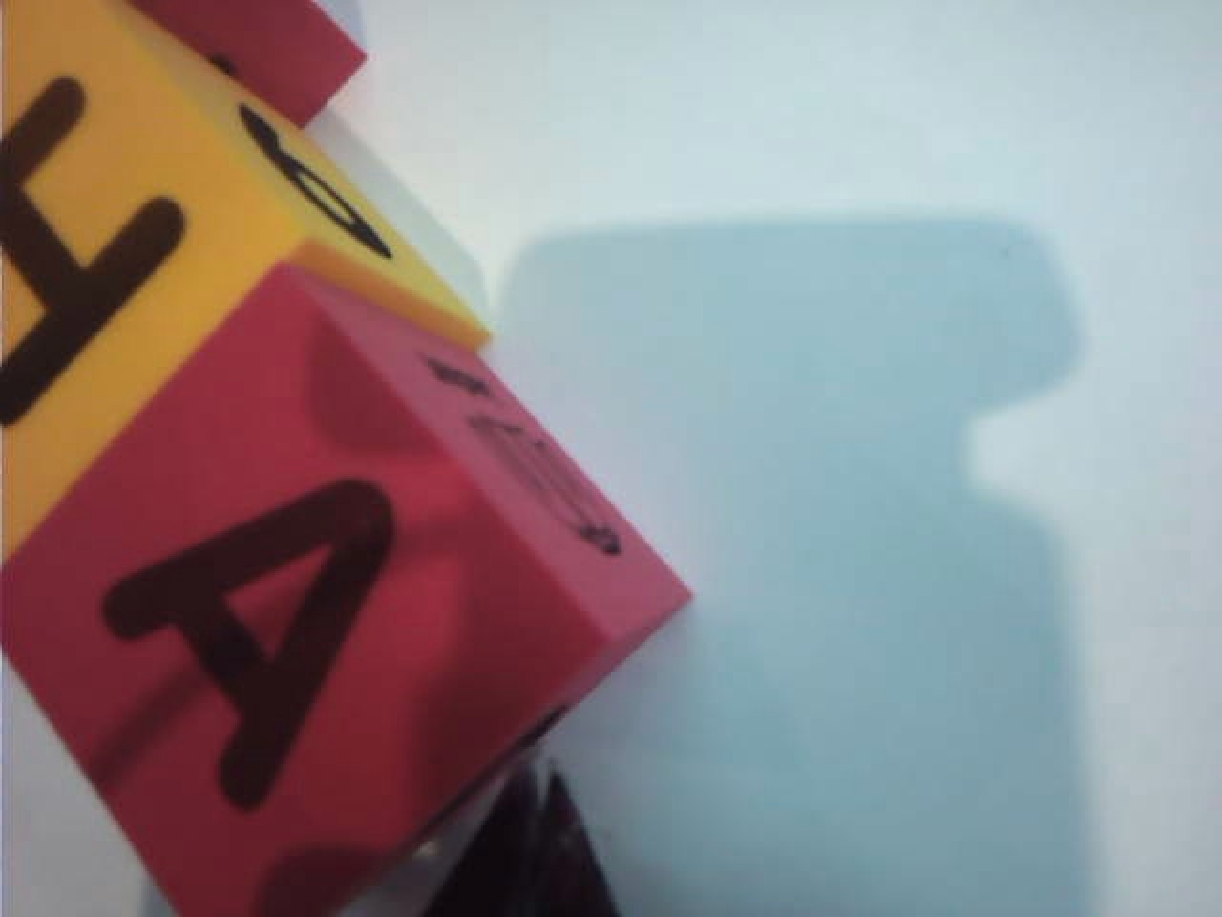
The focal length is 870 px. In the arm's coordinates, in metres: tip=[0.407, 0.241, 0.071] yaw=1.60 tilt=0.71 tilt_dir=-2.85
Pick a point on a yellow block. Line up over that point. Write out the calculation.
Yellow block: at (113, 251)
Spot straight below the gripper: (609, 741)
Gap right in the image ≈ -0.040 m
Gap up in the image ≈ 0.056 m
Image right, in the arm's axes = (cos(yaw), sin(yaw)) = (cos(1.60), sin(1.60)) = (-0.029, 1.000)
Image up, in the arm's axes = (-sin(yaw), cos(yaw)) = (-1.000, -0.029)
Move = gap right × image right + gap up × image up = -0.040 × (-0.029, 1.000) + 0.056 × (-1.000, -0.029) = (-0.055, -0.042) m
Goal = tip + move = (0.407, 0.241) + (-0.055, -0.042) = (0.352, 0.199) m
Length of the move = √((-0.055)² + (-0.042)²) = 0.069 m
Lined up before moving (within 0.02 m)? 0.069 ≥ 0.02, so no
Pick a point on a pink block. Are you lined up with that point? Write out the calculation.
Pink block: at (287, 631)
Spot straight below the gripper: (609, 741)
Gap right in the image ≈ -0.018 m
Gap up in the image ≈ 0.019 m
Image right, in the arm's axes = (cos(yaw), sin(yaw)) = (cos(1.60), sin(1.60)) = (-0.029, 1.000)
Image up, in the arm's axes = (-sin(yaw), cos(yaw)) = (-1.000, -0.029)
Move = gap right × image right + gap up × image up = -0.018 × (-0.029, 1.000) + 0.019 × (-1.000, -0.029) = (-0.018, -0.019) m
Goal = tip + move = (0.407, 0.241) + (-0.018, -0.019) = (0.389, 0.222) m
Length of the move = √((-0.018)² + (-0.019)²) = 0.026 m
Lined up (within 0.02 m)? 0.026 ≥ 0.02, so no
